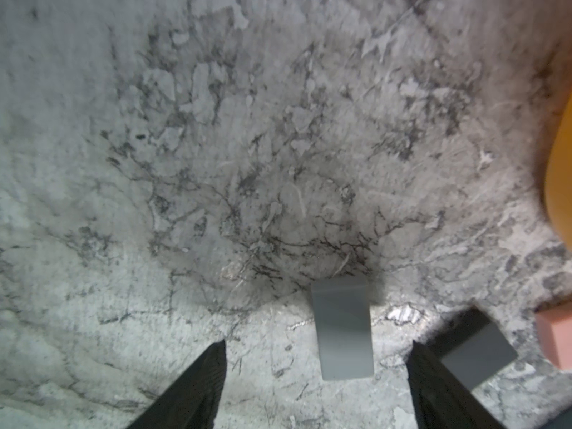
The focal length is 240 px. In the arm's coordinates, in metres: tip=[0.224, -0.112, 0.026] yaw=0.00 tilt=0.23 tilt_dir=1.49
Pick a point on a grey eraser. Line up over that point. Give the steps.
Grey eraser: pixel (342, 329)
Going straight down, the gripper lands at: (311, 339)
Gap right in the image ≈ 0.013 m
Gap up in the image ≈ 0.005 m
Image right, in the arm's axes = (cos(yaw), sin(yaw)) = (cos(0.00), sin(0.00)) = (1.000, 0.000)
Image up, in the arm's axes = (-sin(yaw), cos(yaw)) = (0.000, 1.000)
Move = gap right · image right + gap up · image up = 0.013 · (1.000, 0.000) + 0.005 · (0.000, 1.000) = (0.013, 0.005) m
New position = tip + move = (0.224, -0.112) + (0.013, 0.005) = (0.237, -0.107) m
Distance to move = √(0.013² + 0.005²) = 0.014 m
Lined up before the move (within 0.02 m)? 0.014 < 0.02, so yes
